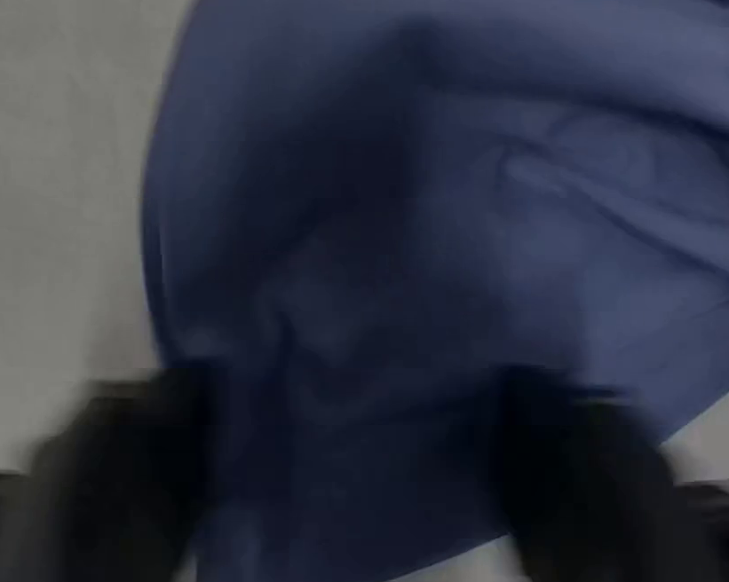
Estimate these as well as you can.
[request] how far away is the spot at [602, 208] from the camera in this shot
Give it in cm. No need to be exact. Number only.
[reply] 16
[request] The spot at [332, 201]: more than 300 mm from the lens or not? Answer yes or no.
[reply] no
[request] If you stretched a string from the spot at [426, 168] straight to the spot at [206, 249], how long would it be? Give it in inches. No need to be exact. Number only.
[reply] 3
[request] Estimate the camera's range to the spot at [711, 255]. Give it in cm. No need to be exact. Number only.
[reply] 16
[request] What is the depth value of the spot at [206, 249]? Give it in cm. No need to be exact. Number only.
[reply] 14
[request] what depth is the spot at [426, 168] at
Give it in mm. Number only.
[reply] 150
